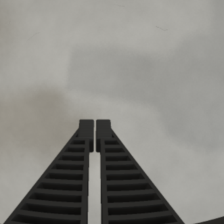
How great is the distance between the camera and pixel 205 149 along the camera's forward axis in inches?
5.96

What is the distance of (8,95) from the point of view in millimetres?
178

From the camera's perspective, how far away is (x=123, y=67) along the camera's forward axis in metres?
0.15

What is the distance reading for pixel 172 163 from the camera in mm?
158

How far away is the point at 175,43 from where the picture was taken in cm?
14.6

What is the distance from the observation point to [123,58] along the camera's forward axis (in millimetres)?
155

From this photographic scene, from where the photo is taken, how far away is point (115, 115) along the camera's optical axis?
16.1 centimetres

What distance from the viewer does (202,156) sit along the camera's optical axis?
0.500 feet

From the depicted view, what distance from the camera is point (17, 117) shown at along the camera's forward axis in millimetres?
179

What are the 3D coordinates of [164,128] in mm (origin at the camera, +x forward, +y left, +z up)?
(156, -42, -14)
